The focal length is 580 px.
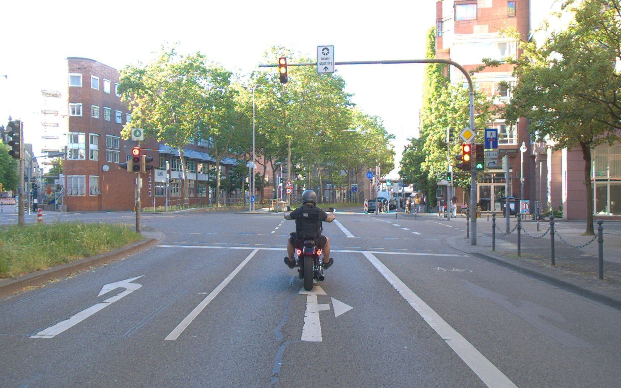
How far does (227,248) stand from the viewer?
1696 centimetres

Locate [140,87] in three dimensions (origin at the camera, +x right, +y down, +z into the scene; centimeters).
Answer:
(-1707, -1017, 5906)

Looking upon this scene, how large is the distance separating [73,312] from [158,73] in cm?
6054

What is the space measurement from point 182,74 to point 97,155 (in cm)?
2007

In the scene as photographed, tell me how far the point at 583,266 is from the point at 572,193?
2942cm

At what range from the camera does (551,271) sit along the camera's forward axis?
1107 cm

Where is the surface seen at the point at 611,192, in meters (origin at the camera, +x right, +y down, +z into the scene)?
(26.55, -0.16, 50.98)

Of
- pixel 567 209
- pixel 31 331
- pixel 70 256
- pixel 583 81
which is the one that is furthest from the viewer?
pixel 567 209

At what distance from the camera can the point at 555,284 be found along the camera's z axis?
408 inches

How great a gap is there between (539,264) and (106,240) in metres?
10.3

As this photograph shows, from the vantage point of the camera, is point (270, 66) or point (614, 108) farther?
point (270, 66)

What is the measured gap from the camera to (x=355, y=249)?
16.6 m

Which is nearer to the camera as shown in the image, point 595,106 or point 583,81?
point 583,81

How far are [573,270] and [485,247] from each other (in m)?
6.27

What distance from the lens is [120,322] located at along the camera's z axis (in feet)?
23.4

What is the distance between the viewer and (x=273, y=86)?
5819 centimetres

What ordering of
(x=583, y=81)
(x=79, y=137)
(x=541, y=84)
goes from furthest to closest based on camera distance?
(x=79, y=137) → (x=541, y=84) → (x=583, y=81)

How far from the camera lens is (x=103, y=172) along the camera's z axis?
73868mm

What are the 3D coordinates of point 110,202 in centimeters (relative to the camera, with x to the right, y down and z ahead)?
(-2562, 108, 7514)

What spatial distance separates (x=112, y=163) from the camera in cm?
7596

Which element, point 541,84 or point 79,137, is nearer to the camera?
point 541,84

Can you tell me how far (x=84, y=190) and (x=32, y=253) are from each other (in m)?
63.8

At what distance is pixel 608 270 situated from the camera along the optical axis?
36.5 ft
